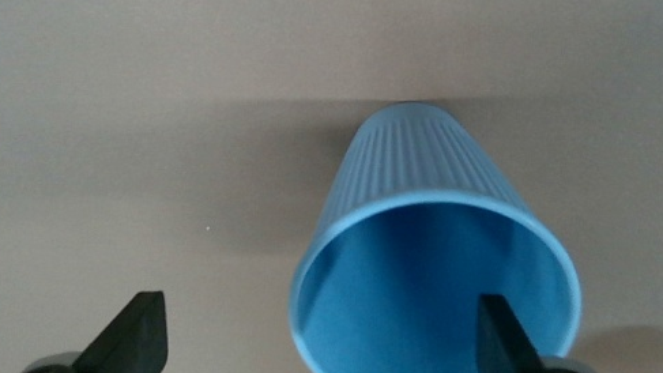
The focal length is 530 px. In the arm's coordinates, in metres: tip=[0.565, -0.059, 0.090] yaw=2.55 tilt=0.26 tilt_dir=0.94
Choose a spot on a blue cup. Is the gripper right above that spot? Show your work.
Blue cup: pixel (391, 323)
Going straight down, the gripper lands at: (321, 325)
Gap right in the image ≈ 0.023 m
Gap up in the image ≈ -0.022 m
Image right, in the arm's axes = (cos(yaw), sin(yaw)) = (cos(2.55), sin(2.55)) = (-0.830, 0.558)
Image up, in the arm's axes = (-sin(yaw), cos(yaw)) = (-0.558, -0.830)
Move = gap right × image right + gap up × image up = 0.023 × (-0.830, 0.558) + (-0.022) × (-0.558, -0.830) = (-0.007, 0.031) m
Target = tip + move = (0.565, -0.059) + (-0.007, 0.031) = (0.558, -0.028) m
Distance to move = √((-0.007)² + 0.031²) = 0.032 m
Lined up (within 0.02 m)? 0.032 ≥ 0.02, so no
